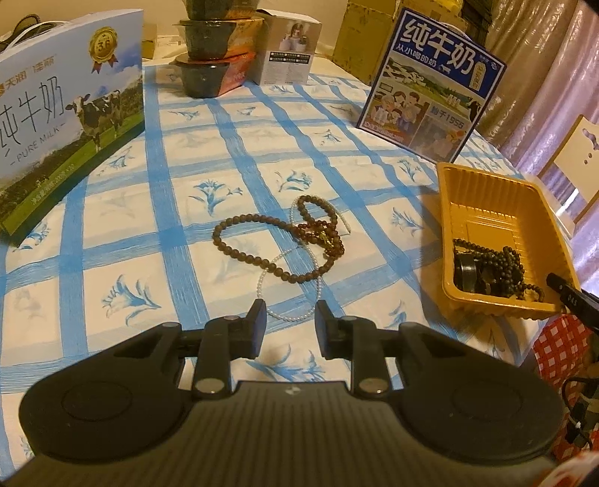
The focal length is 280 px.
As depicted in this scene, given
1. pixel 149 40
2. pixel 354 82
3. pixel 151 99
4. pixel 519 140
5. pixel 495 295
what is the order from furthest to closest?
1. pixel 519 140
2. pixel 354 82
3. pixel 149 40
4. pixel 151 99
5. pixel 495 295

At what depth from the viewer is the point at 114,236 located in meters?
0.25

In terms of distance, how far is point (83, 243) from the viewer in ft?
0.77

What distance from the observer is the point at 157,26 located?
0.75 metres

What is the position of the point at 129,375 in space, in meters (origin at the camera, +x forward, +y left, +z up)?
(0.057, 0.042, -0.036)

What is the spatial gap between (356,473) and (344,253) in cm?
27.6

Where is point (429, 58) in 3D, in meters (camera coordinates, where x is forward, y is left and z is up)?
(0.387, -0.253, 0.328)

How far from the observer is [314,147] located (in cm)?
43.8

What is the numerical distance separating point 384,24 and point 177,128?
2.457 feet

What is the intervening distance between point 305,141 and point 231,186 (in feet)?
0.57

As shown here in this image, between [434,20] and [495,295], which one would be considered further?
[434,20]

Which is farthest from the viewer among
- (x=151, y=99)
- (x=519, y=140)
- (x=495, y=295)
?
(x=519, y=140)

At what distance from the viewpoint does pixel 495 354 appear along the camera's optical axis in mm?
251

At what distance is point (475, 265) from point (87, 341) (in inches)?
16.88

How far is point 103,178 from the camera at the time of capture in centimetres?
29.8

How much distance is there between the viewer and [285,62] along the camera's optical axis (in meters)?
0.56

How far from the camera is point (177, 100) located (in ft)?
1.52

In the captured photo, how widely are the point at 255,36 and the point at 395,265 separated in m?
0.54

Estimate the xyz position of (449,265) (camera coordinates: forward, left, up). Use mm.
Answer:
(266, -169, -30)

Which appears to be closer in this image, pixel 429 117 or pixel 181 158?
pixel 181 158

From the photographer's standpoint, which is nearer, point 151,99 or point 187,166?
point 187,166

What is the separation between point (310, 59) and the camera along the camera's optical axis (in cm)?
58.5

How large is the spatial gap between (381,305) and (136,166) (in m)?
0.34
